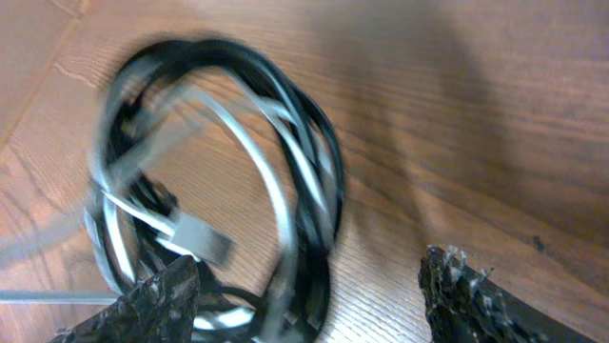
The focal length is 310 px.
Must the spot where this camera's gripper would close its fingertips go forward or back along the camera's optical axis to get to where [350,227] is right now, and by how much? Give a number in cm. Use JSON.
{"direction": "forward", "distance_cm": 12.2}

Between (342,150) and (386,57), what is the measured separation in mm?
84

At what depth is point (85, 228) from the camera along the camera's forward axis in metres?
0.396

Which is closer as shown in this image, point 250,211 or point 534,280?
point 534,280

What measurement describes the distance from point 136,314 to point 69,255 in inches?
16.90

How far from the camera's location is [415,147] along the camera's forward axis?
0.212m

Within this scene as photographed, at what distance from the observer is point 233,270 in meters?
0.256

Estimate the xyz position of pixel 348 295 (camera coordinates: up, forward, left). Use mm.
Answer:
(-83, 203, -31)

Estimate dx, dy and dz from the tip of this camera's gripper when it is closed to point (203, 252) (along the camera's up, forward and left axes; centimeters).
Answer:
(0.2, 2.9, 3.9)

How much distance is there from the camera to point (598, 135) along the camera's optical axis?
164 mm

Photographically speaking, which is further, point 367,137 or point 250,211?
point 250,211

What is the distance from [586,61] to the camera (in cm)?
17.7

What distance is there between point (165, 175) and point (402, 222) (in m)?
0.264

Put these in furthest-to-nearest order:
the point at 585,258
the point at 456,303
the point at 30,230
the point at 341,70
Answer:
the point at 30,230 → the point at 341,70 → the point at 585,258 → the point at 456,303

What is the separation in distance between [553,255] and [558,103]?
3.45 inches

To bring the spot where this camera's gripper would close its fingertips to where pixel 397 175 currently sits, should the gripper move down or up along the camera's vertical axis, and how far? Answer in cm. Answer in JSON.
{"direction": "up", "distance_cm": 3.1}

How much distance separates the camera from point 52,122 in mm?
574

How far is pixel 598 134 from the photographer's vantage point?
0.164m

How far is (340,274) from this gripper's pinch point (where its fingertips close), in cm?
12.4

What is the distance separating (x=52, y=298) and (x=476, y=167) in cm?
48.9

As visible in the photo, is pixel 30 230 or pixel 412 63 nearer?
pixel 412 63

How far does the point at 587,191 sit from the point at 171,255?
20.7 centimetres

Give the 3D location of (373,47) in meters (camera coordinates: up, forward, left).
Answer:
(0.103, 0.257, -0.060)

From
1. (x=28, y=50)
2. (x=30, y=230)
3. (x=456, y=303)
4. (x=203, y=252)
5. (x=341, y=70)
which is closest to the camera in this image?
(x=456, y=303)

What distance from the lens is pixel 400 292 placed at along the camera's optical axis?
0.188 meters

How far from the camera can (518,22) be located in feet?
0.669

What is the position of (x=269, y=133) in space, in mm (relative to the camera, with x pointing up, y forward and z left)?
(33, 285, 29)
